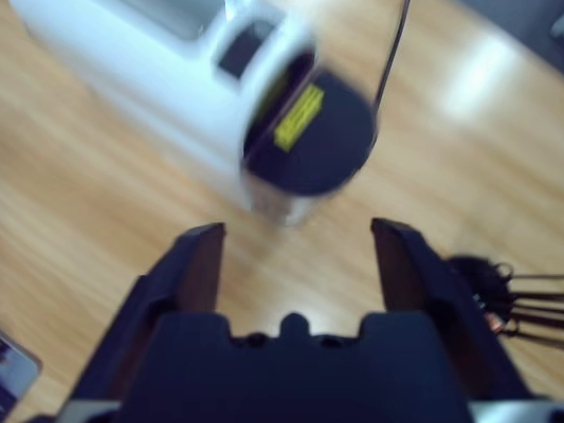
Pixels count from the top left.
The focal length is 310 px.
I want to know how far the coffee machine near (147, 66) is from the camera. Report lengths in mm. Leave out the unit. 199
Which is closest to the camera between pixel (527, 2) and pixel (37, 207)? pixel (37, 207)
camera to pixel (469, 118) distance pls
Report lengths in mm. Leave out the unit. 423
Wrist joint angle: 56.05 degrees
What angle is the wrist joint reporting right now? The wrist joint is reporting 56.05 degrees.
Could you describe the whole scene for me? A white appliance with a round black end and a yellow sticker lies across the upper left of the view, on a light wooden surface. The dark fingers of a gripper reach in from the bottom. A dark object with several thin strands or cables is at the right, and part of a small device shows at the lower left.
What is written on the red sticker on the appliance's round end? The sticker is yellow, and its writing isn't readable.
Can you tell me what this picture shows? A dark gripper points toward a white appliance with a rounded black end, sitting on a wooden surface.
